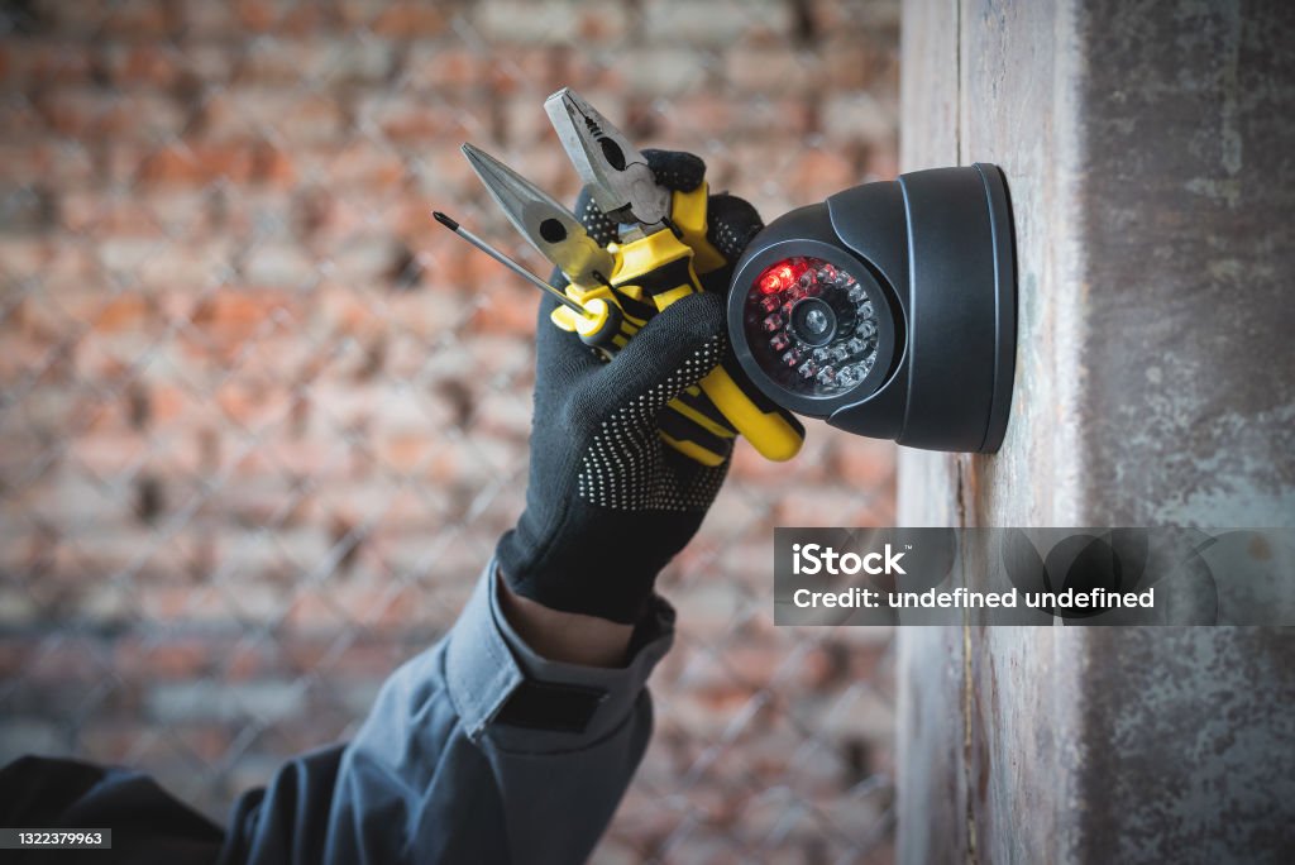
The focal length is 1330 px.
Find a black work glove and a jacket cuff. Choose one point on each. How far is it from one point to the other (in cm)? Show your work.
Black work glove: at (617, 438), depth ~ 52.5 cm
Jacket cuff: at (519, 664), depth ~ 58.2 cm
Offset in the image plane ~ 10.9 cm
Depth offset = 58.2 - 52.5 = 5.7 cm
Total distance = sqrt(offset in the image plane**2 + depth offset**2) = sqrt(10.9**2 + 5.7**2) = 12.3 cm
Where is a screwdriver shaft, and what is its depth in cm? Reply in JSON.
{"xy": [505, 261], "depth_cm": 51.6}
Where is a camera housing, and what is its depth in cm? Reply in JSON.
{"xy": [888, 309], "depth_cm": 45.5}
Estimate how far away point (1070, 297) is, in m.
0.41
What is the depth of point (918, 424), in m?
0.46
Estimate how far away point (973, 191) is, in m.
0.46
